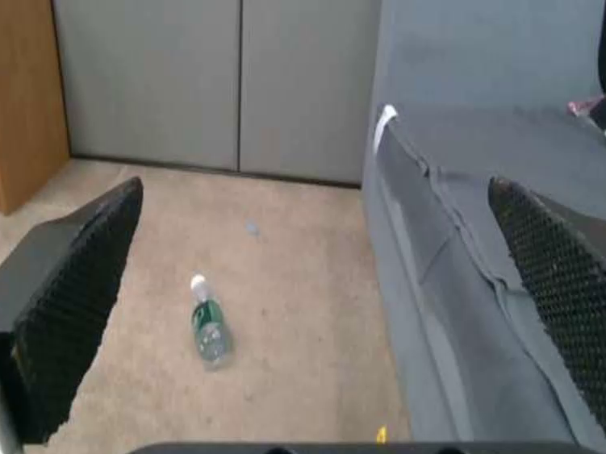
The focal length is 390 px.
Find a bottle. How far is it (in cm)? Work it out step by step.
Pixel: (211, 333)
Edge pixels: (192, 324), (222, 316)
Size in the image = sqrt((222 - 192)^2 + (324 - 316)^2) = 31 px
Real size: about 5.8 cm
Depth = focal length * real size / size in the image = 390 * 5.8 / 31 = 73.0 cm
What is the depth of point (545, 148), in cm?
68.7
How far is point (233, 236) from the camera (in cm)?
103.7
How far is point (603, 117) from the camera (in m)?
0.81
